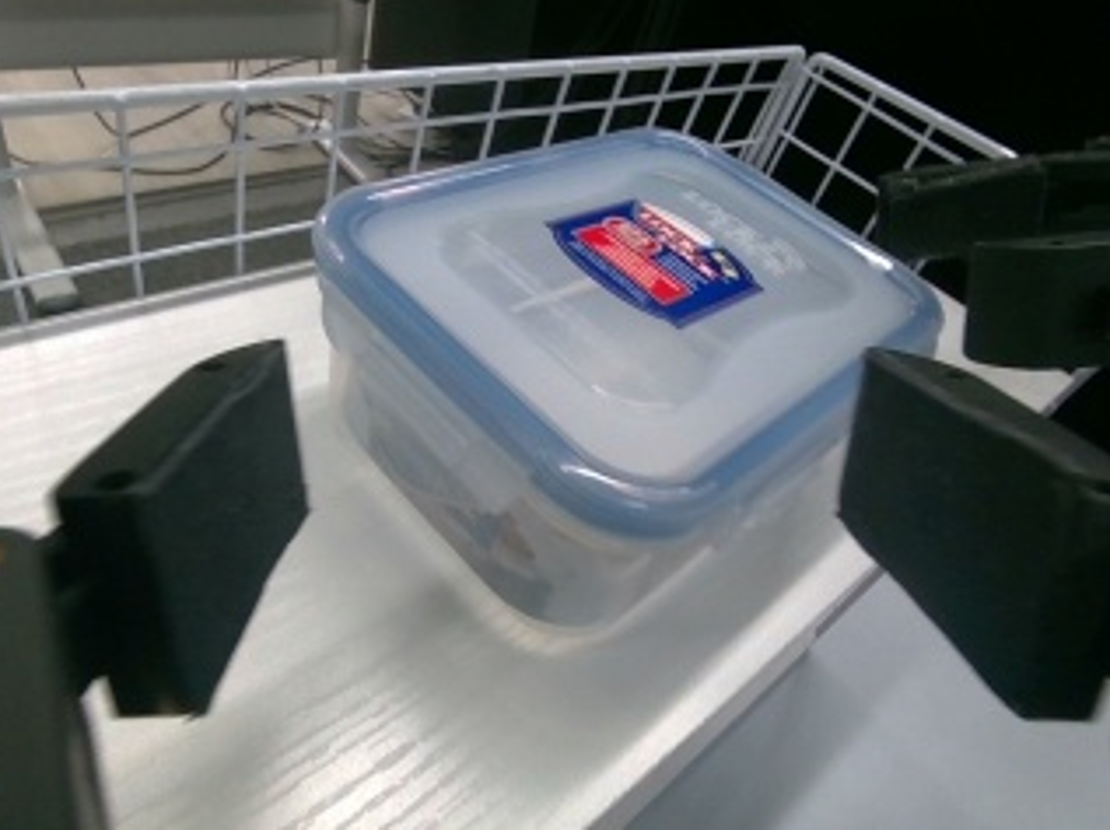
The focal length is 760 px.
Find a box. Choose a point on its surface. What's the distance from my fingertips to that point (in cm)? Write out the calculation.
Where the fingertips would meet: at (590, 453), depth ≈ 11.2 cm
Box: at (607, 313), depth ≈ 14.5 cm
Ahead = object depth − fingertip depth = 14.5 − 11.2 = 3.3 cm
Right of the fingertips ≈ 0.6 cm
Down from the fingertips ≈ -2.5 cm
Total distance = √(ahead² + right² + down²) = √(3.3² + 0.6² + (-2.5)²) = 4.2 cm
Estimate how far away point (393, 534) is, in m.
0.15
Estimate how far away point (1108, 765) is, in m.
0.40
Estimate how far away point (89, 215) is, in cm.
146.8
